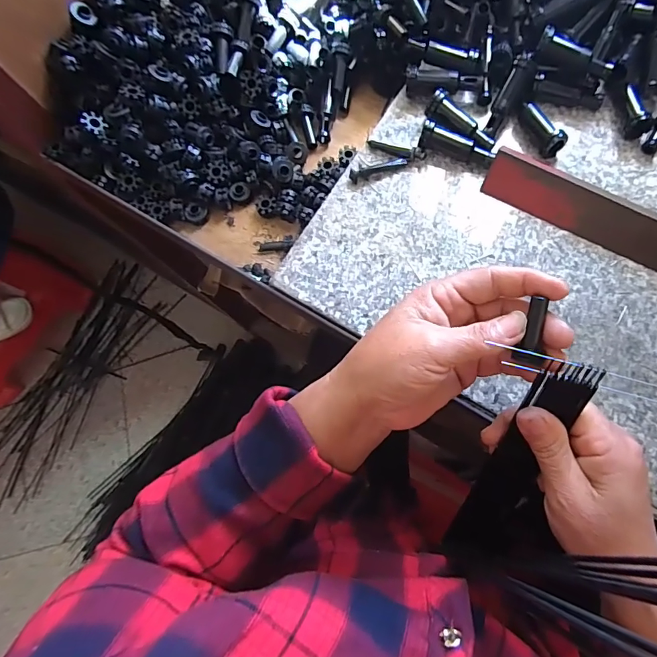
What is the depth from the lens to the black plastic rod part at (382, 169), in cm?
37.4
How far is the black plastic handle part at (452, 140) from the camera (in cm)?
36.4
